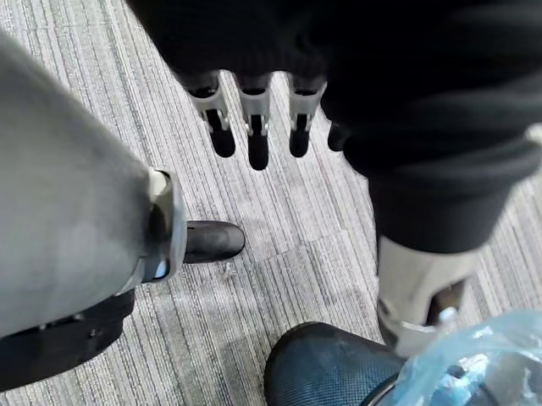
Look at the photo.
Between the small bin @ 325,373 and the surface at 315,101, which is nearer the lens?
The surface at 315,101
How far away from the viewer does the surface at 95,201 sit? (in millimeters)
87 mm
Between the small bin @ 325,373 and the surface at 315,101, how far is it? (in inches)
12.5 in
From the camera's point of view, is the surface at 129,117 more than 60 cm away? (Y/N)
N
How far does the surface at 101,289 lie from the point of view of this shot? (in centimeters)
9.5 cm
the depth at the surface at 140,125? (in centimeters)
43.7 cm
